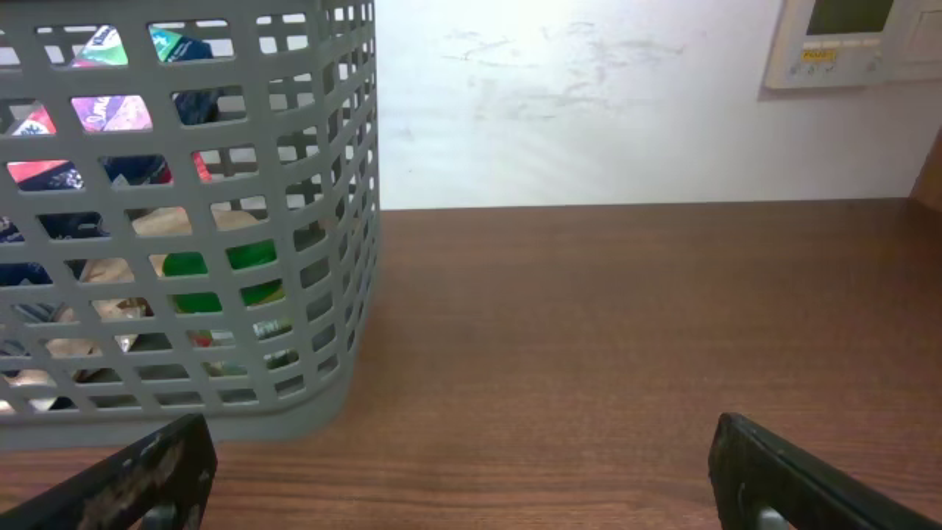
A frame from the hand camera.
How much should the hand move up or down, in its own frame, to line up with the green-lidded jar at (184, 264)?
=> down 2.9 cm
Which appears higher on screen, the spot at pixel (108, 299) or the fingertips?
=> the spot at pixel (108, 299)
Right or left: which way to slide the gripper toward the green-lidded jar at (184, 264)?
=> left
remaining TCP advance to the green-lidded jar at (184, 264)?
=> 14.5 cm
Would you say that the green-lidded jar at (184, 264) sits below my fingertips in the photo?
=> no
